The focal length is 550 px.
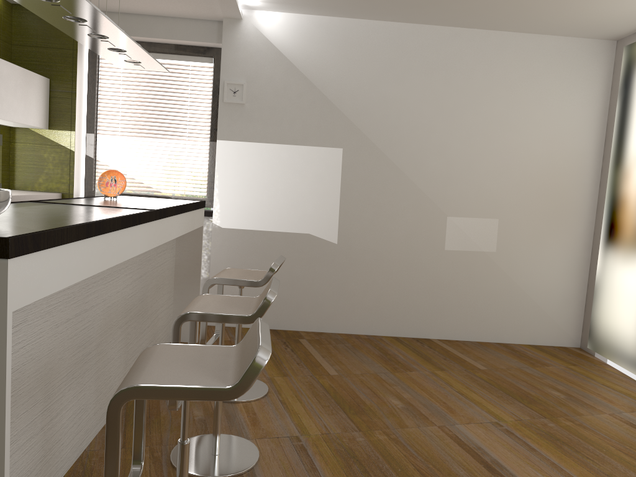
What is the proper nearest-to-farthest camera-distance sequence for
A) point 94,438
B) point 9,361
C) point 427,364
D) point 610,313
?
point 9,361
point 94,438
point 427,364
point 610,313

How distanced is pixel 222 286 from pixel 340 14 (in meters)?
2.56

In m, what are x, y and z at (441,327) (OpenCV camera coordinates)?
(1.12, 0.81, 5.01)

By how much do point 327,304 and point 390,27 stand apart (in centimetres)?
247

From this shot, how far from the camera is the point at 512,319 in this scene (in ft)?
16.5

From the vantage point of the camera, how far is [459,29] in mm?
4751

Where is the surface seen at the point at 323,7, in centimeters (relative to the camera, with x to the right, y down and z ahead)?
(4, -188, 447)

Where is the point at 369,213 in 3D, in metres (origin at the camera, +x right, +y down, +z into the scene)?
(0.46, -0.22, 4.88)

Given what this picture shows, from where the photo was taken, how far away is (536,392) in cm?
381

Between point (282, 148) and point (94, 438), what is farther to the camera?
point (282, 148)

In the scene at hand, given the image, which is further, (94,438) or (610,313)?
(610,313)

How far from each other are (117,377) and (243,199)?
7.06ft

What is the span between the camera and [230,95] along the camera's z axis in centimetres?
472

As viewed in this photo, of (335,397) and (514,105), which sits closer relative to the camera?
(335,397)

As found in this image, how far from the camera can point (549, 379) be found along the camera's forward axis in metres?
4.10

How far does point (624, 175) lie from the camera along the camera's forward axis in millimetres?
4527

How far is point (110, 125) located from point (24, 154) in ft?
2.50

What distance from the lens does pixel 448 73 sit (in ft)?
15.7

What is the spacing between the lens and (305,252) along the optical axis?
4895 millimetres

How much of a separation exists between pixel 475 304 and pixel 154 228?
3203mm

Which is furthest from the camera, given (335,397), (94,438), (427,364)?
(427,364)

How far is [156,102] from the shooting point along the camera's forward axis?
16.4 feet

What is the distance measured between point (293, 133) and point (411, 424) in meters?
2.68
